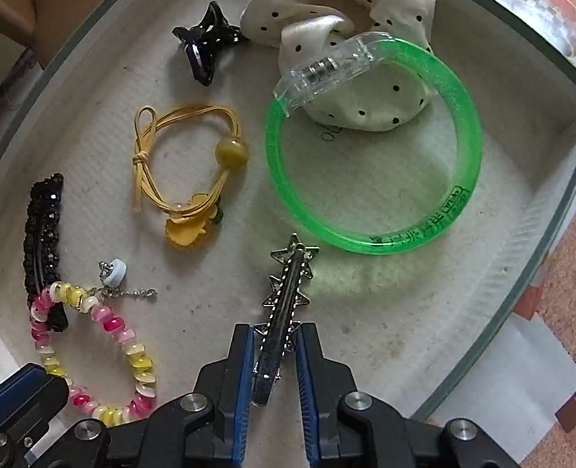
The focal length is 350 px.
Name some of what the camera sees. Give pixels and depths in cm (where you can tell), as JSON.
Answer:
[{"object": "silver star hair clip", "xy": [289, 281], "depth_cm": 12.7}, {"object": "green bangle", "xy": [467, 161]}, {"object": "black beaded clip", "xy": [40, 234], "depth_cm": 14.5}]

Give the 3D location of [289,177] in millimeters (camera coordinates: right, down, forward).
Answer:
(1, -22, 135)

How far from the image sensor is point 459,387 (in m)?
0.12

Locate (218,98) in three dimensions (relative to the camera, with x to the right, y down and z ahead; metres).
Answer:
(-0.030, -0.059, 0.143)

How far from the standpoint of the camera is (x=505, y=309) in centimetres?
9.2

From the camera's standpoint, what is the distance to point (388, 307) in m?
0.13

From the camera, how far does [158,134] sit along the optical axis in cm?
14.4

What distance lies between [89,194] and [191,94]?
2.71 inches

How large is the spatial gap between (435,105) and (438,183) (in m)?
0.03

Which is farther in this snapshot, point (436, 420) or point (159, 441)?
point (436, 420)

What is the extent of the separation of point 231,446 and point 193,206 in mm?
90

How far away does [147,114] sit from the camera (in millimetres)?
148

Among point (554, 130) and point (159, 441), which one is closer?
point (159, 441)

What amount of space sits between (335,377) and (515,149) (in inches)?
4.75

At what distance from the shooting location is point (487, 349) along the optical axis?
4.83 inches

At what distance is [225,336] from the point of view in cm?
13.3

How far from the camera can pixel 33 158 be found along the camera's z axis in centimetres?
14.9

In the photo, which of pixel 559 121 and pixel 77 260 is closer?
pixel 559 121
